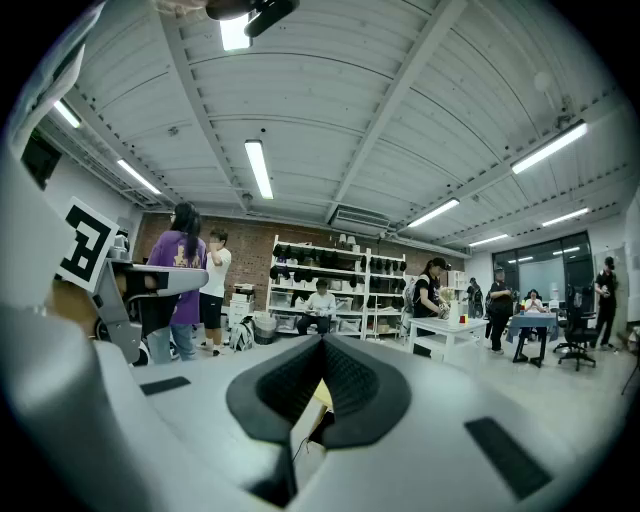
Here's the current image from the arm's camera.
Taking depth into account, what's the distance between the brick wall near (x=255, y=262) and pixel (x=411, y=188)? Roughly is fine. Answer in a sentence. The estimated distance from pixel (x=411, y=188) to the brick wall near (x=255, y=262) is 3.6 m.
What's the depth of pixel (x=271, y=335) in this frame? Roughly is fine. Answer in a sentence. As far as I can tell, pixel (x=271, y=335) is 2.4 m from the camera.
